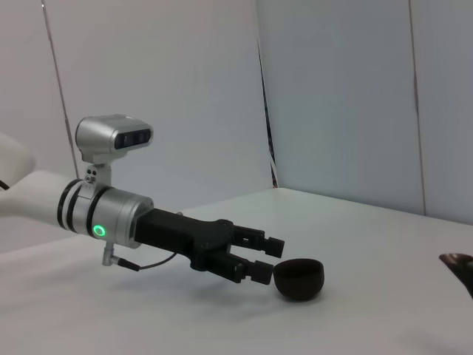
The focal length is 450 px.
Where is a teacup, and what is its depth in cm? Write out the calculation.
Position in the image: (299, 279)
Endpoints: (274, 280), (324, 280)
Span in pixels = 324 − 274 = 50 px
True span ≈ 4.8 cm
Depth = focal length × true span ÷ span in pixels = 450 × 4.8 ÷ 50 = 43.2 cm
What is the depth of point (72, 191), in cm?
45.4
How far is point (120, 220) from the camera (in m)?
0.45
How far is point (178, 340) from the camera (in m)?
0.40
